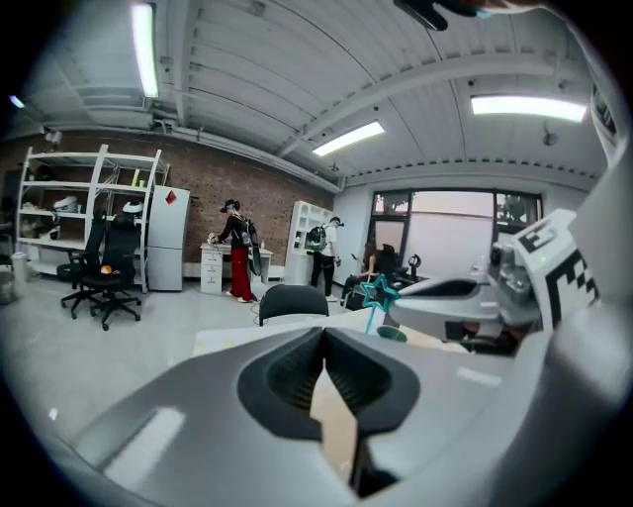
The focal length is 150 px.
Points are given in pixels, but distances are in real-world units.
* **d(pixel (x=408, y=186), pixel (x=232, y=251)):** 3.55 m
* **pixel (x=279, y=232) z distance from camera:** 3.25 m
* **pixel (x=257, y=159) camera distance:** 2.48 m
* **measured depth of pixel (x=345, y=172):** 3.41 m
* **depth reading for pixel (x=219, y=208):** 2.39 m
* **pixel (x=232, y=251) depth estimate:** 2.01 m
